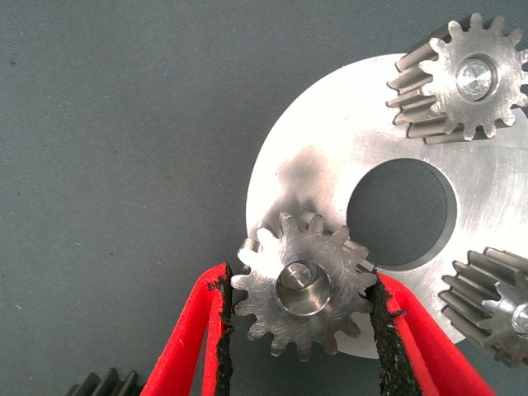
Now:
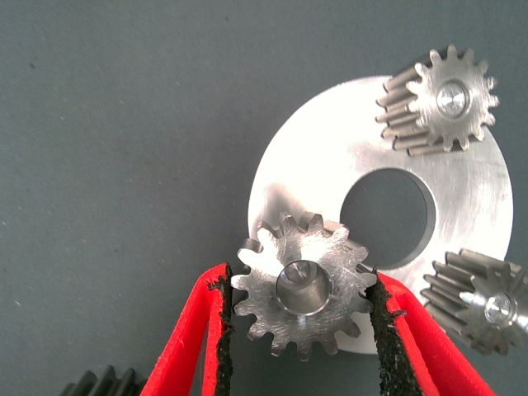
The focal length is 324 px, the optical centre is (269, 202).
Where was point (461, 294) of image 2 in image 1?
[484, 302]
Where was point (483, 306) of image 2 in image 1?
[510, 314]
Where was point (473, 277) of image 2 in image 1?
[498, 282]
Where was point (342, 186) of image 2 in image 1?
[349, 181]
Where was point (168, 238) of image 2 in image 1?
[164, 240]
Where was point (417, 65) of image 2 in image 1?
[433, 40]
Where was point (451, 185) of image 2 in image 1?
[475, 175]
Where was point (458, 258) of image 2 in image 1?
[482, 258]
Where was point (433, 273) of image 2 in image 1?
[453, 274]
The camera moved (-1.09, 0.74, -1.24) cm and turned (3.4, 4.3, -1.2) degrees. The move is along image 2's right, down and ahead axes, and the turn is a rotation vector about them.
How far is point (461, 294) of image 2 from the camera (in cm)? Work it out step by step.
Same point in image 1: (484, 302)
Lens distortion: small
With the camera's turn undone = (484, 302) rotated by (-3.4, -4.3, 1.2) degrees = (452, 323)
Shift in y = 323 − 294 = 29 px
Pixels from centre = 323 − 202 = 121 px
Depth = (focal length × move down − pixels from centre × move ahead) / shift = (324 × 0.74 − 121 × (-1.24)) / 29 = (239.76 − (-150.04)) / 29 = 389.8 / 29 = 13.4 cm
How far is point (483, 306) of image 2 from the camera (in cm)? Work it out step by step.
Same point in image 1: (510, 314)
Lens distortion: small
With the camera's turn undone = (510, 314) rotated by (-3.4, -4.3, 1.2) degrees = (476, 334)
Shift in y = 334 − 306 = 28 px
Pixels from centre = 334 − 202 = 132 px
Depth = (focal length × move down − pixels from centre × move ahead) / shift = (324 × 0.74 − 132 × (-1.24)) / 28 = (239.76 − (-163.68)) / 28 = 403.44 / 28 = 14.4 cm
